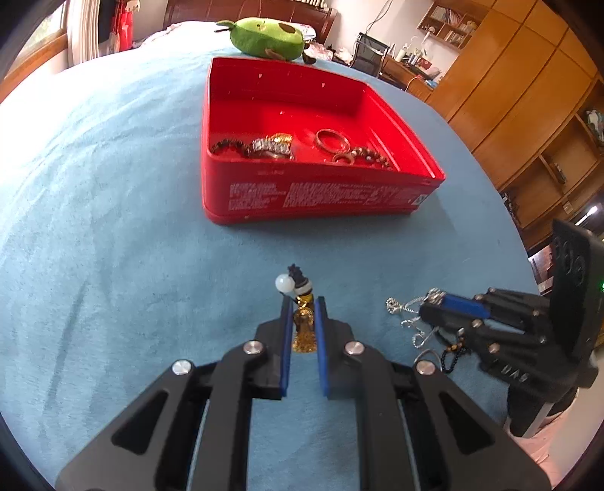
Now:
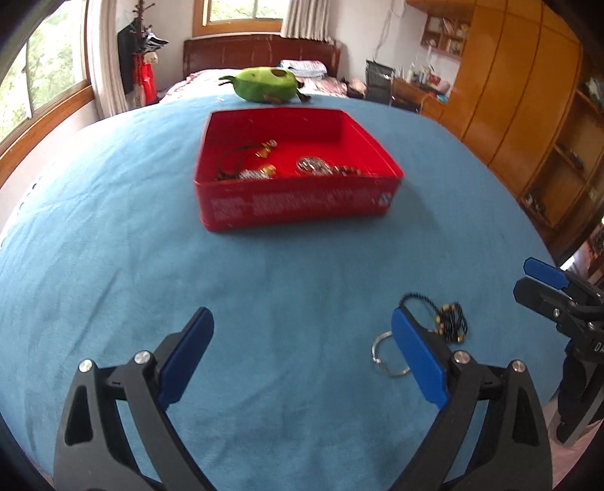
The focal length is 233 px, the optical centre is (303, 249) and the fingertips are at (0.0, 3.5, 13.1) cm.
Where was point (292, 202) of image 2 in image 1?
[334, 195]
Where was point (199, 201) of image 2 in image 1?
[207, 180]
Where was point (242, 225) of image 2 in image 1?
[261, 218]
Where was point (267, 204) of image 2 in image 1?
[305, 195]
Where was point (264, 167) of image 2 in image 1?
[279, 137]
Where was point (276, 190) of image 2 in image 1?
[321, 179]
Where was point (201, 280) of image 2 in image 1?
[213, 301]
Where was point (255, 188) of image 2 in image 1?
[296, 175]
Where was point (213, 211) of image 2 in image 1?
[229, 199]
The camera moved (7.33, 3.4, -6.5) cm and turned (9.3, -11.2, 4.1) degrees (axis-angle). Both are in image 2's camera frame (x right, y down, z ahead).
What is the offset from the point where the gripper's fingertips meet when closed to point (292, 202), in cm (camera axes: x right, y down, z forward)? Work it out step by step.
In image 1: (334, 195)
Lens distortion: small
Corrected for the turn = (334, 195) rotated by (-9.3, 11.2, -4.1) degrees = (378, 229)
Parallax in x = 378 - 292 = 86 px
Pixels from centre = 378 - 303 = 75 px
Depth = (focal length * move right - pixels from centre * move ahead) / parallax = (233 * 7.33 - 75 * (-6.5)) / 86 = (1707.89 - (-487.5)) / 86 = 2195.39 / 86 = 25.5 cm
Right of the camera = (x - centre x) * depth / focal length = (292 - 303) * 25.5 / 233 = -1.2 cm
Down from the camera = (y - centre y) * depth / focal length = (202 - 249) * 25.5 / 233 = -5.1 cm
From the fingertips = (right, down, depth) - fingertips = (-1.2, -5.1, 25.5) - (0.0, 3.5, 13.1) = (-1.2, -8.6, 12.4) cm
Would the fingertips close on that exact spot? no
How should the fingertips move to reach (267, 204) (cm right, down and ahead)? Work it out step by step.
In image 1: (305, 195)
Lens distortion: small
Corrected for the turn = (305, 195) rotated by (-9.3, 11.2, -4.1) degrees = (348, 232)
Parallax in x = 348 - 267 = 81 px
Pixels from centre = 348 - 303 = 45 px
Depth = (focal length * move right - pixels from centre * move ahead) / parallax = (233 * 7.33 - 45 * (-6.5)) / 81 = (1707.89 - (-292.5)) / 81 = 2000.39 / 81 = 24.7 cm
Right of the camera = (x - centre x) * depth / focal length = (267 - 303) * 24.7 / 233 = -3.8 cm
Down from the camera = (y - centre y) * depth / focal length = (204 - 249) * 24.7 / 233 = -4.8 cm
From the fingertips = (right, down, depth) - fingertips = (-3.8, -4.8, 24.7) - (0.0, 3.5, 13.1) = (-3.8, -8.3, 11.6) cm
Would the fingertips close on that exact spot? no
